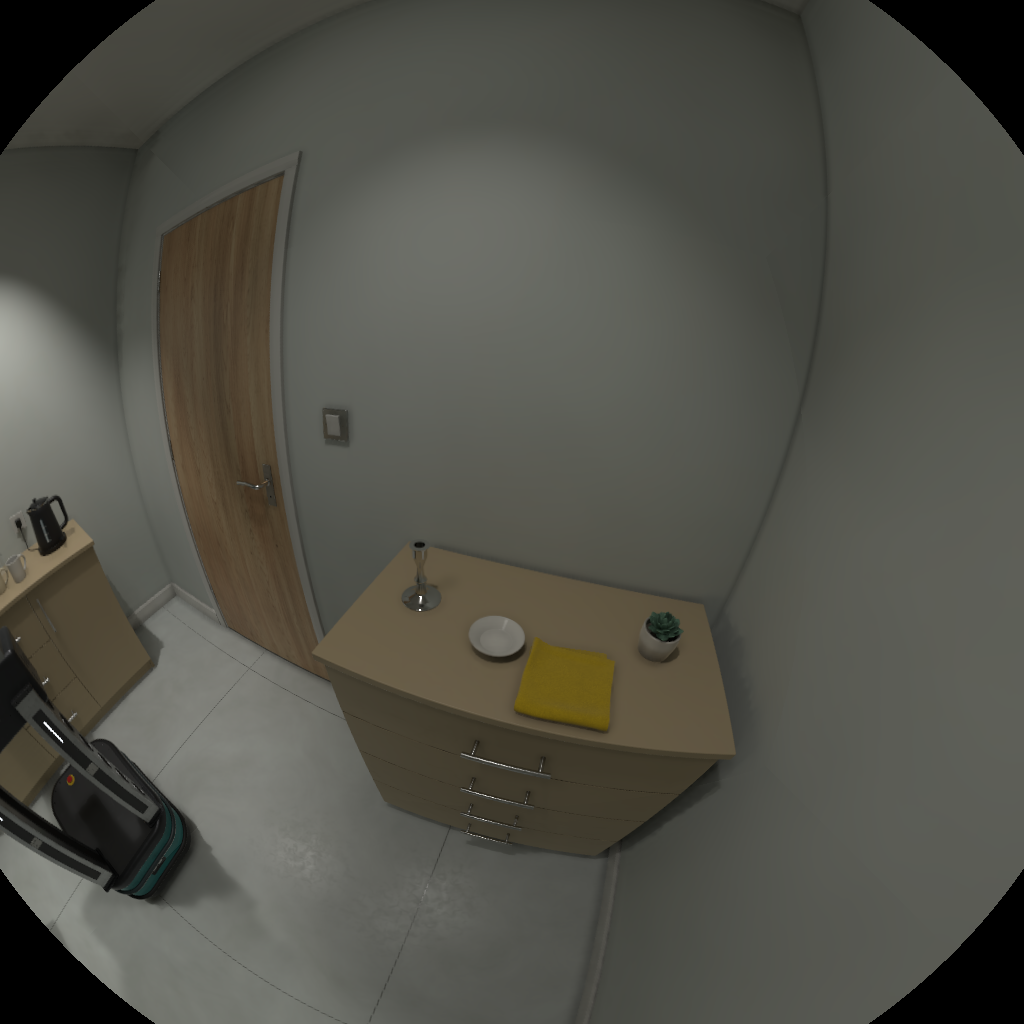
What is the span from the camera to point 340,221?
26.06 inches

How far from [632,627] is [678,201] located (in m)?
0.911

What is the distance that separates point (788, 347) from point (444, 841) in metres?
1.764

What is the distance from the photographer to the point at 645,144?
46.5 centimetres

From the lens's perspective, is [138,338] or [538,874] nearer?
[538,874]

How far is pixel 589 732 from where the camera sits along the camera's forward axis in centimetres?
53.7

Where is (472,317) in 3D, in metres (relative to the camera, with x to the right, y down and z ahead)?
(-0.083, -0.411, 0.720)

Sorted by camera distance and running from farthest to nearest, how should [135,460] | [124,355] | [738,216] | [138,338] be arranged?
[135,460]
[124,355]
[138,338]
[738,216]

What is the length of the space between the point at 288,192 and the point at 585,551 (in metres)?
1.265

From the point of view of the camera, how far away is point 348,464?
952 millimetres

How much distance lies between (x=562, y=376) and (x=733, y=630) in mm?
720

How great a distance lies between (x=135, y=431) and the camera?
3.958 feet

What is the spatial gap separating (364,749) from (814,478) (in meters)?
1.205

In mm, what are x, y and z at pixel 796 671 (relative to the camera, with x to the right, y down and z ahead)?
(497, 279, 484)

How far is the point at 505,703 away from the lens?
58.0 cm

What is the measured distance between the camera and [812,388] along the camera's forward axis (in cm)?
57.5

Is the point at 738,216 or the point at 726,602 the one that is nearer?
the point at 738,216

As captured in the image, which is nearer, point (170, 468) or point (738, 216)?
point (738, 216)

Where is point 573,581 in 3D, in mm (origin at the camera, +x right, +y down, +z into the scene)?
(152, 172, 911)

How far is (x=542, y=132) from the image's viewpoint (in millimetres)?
496

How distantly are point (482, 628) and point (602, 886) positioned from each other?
45.34 inches

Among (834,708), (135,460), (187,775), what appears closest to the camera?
(834,708)

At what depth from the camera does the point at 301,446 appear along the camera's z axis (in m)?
0.967
